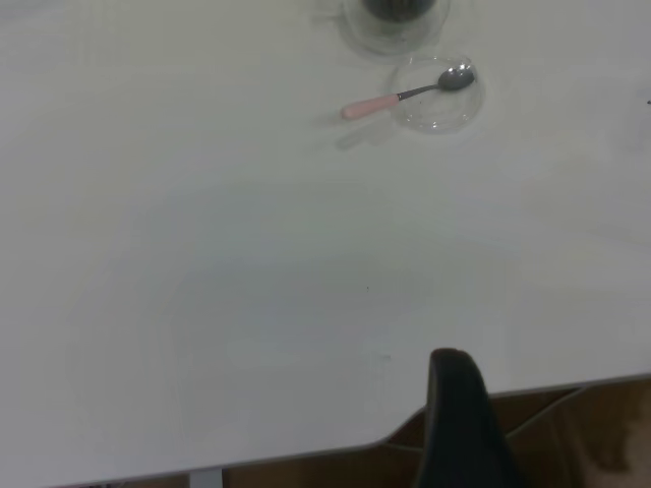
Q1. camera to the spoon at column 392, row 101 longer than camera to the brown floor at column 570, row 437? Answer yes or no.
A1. no

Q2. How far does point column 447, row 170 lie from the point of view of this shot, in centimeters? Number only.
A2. 54.7

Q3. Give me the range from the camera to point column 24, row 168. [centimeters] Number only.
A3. 55.9

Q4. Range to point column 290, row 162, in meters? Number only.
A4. 0.555

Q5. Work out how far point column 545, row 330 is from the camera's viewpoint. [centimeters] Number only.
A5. 48.3

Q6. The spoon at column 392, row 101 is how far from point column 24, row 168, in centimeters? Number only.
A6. 33.5

